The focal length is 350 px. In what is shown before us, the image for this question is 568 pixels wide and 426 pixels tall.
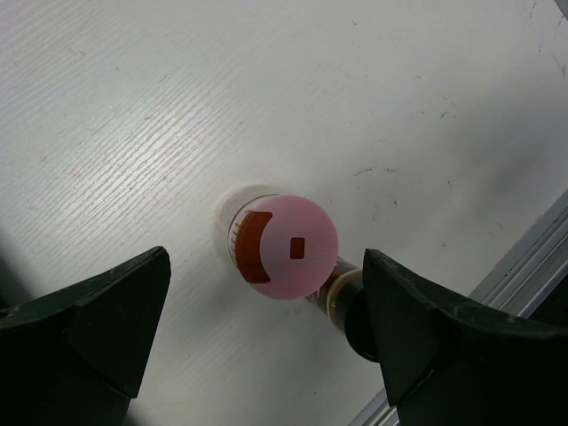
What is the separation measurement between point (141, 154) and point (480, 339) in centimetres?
22.8

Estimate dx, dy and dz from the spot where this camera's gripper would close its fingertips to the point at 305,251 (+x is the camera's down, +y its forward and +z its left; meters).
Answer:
(-0.001, 0.003, -0.018)

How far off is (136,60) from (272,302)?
0.640ft

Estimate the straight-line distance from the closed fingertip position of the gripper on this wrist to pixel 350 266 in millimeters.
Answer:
86

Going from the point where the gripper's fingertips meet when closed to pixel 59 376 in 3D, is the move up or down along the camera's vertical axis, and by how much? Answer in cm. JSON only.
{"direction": "down", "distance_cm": 1.9}

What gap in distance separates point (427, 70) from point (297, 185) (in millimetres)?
141

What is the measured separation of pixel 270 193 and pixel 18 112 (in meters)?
0.17

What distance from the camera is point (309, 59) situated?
0.26m

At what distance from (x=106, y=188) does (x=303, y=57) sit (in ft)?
0.55

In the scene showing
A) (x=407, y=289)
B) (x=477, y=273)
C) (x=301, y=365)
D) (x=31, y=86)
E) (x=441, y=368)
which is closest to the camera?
(x=441, y=368)

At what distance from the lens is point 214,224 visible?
25.0 centimetres

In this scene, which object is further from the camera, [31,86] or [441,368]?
[31,86]

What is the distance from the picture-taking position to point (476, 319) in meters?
0.07

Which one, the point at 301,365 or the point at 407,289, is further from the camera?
the point at 301,365

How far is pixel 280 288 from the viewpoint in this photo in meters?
0.15

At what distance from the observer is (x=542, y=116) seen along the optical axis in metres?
0.30

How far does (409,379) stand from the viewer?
95 millimetres

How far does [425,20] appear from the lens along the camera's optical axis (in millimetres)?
275

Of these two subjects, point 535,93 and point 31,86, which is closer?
point 31,86

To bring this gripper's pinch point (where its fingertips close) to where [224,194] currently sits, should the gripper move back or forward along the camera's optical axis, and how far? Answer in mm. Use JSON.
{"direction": "forward", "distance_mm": 100}

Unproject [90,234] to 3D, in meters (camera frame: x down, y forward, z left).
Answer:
(0.012, 0.234, 0.126)

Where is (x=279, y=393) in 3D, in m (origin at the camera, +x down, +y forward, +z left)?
(0.135, 0.264, -0.001)

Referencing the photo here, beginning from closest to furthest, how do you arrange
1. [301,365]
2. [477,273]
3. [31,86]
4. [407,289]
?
[407,289], [31,86], [301,365], [477,273]

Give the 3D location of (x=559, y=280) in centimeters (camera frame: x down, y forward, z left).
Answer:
(5.7, 30.8, -25.2)

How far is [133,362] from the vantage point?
0.11 metres

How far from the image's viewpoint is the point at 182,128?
0.24m

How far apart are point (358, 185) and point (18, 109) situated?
0.783ft
